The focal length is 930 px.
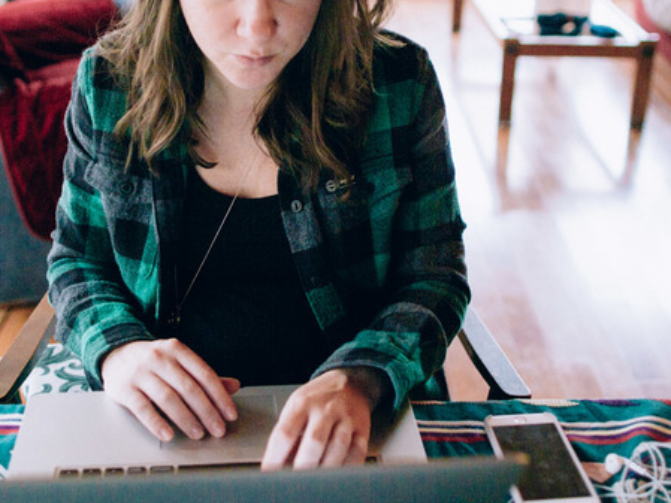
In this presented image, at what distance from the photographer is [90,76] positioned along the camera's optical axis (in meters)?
1.08

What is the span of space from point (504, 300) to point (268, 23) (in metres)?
1.69

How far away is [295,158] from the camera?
1060 mm

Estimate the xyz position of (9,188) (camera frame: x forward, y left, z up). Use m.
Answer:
(2.01, 0.71, 0.14)

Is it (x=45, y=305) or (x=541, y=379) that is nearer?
(x=45, y=305)

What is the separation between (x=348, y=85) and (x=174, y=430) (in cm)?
44

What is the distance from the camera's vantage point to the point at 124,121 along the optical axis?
105cm

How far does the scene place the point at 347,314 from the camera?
1099 mm

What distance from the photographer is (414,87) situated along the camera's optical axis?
42.9 inches

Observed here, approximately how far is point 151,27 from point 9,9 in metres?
1.73

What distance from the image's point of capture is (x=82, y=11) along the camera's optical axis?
8.56 feet

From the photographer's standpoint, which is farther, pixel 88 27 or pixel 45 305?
pixel 88 27

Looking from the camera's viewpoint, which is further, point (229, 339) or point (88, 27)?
point (88, 27)

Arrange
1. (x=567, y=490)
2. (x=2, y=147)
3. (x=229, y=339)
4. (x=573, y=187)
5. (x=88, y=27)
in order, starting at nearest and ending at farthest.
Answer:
(x=567, y=490), (x=229, y=339), (x=2, y=147), (x=88, y=27), (x=573, y=187)

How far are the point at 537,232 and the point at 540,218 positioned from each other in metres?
0.09

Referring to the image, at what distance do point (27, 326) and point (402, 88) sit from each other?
0.54 meters

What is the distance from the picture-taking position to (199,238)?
109 cm

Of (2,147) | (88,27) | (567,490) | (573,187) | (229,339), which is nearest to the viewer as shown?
(567,490)

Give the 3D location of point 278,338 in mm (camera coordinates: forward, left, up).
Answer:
(1069, 65, -96)

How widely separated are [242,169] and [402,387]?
1.15 feet

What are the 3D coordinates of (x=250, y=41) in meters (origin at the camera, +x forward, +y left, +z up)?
(0.90, 0.08, 0.21)

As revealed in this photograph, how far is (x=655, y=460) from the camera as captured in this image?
82 centimetres

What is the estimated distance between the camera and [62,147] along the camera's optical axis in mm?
1997
